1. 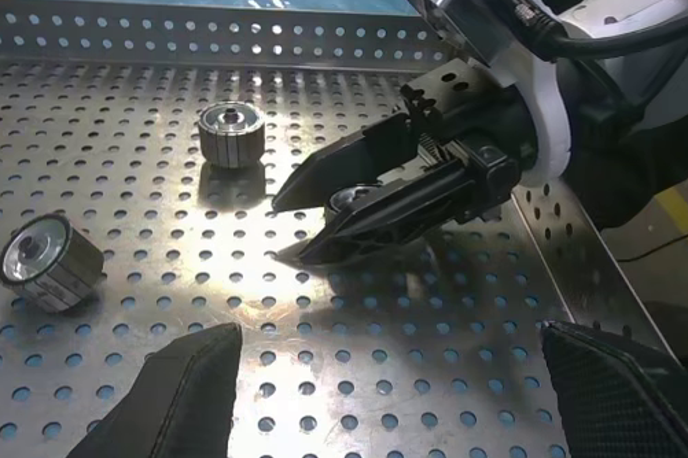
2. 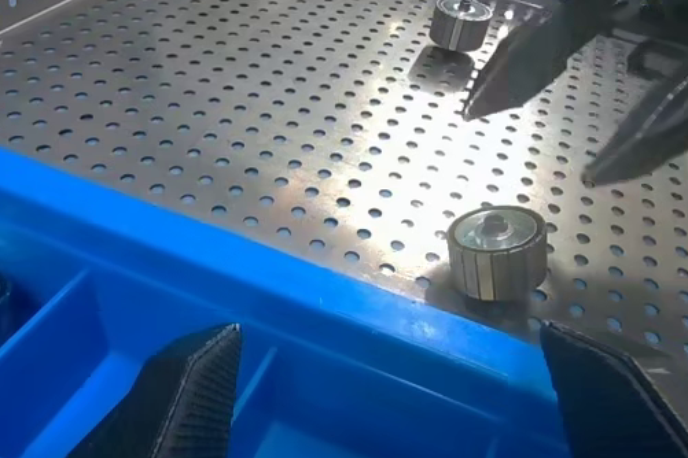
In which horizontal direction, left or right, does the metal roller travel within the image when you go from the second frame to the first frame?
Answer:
Left.
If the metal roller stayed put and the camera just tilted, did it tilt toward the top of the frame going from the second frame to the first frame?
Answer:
No.
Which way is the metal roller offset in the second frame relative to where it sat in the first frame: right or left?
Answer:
Right.
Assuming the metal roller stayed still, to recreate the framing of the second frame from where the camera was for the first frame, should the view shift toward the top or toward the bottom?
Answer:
Toward the top.
